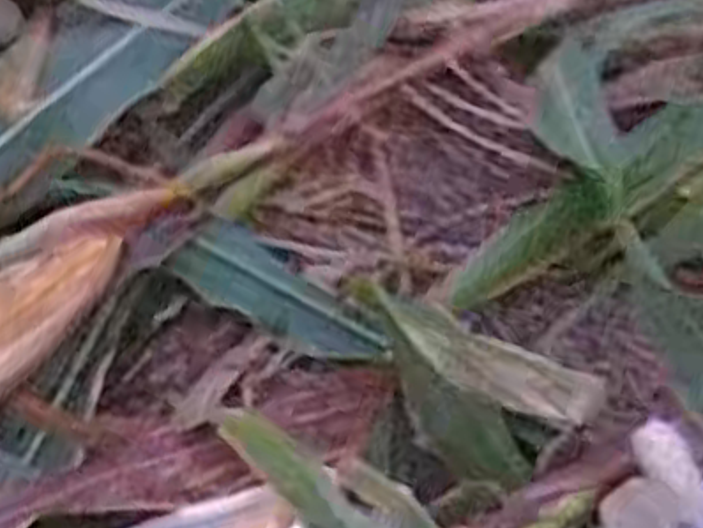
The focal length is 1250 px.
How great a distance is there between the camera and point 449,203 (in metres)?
0.928

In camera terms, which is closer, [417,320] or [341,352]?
[417,320]

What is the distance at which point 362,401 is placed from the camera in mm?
807

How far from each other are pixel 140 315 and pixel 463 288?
0.224 metres

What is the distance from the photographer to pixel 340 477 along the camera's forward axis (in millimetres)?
657

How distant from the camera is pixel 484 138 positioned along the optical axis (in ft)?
3.071

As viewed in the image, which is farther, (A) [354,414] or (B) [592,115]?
(B) [592,115]

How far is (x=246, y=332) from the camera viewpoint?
0.836 metres

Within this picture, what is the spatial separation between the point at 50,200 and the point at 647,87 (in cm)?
46.0

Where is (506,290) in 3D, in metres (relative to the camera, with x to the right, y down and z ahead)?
(0.106, 0.018, 0.879)

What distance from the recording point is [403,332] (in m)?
0.741

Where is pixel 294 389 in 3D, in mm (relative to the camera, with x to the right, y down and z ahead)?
(-37, 80, 810)

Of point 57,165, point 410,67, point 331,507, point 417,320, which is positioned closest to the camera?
point 331,507

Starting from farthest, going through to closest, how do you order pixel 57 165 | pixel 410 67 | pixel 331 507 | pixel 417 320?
pixel 410 67, pixel 57 165, pixel 417 320, pixel 331 507

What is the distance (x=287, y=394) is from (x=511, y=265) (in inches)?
7.17

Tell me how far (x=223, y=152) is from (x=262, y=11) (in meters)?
0.103

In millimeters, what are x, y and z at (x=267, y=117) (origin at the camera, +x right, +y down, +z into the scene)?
(-58, -102, 869)

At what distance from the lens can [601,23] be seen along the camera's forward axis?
1007 millimetres

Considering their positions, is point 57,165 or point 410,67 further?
point 410,67

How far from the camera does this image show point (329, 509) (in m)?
0.641

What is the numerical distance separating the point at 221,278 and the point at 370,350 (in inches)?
4.28

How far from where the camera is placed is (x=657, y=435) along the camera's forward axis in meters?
0.639

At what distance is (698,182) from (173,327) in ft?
1.306
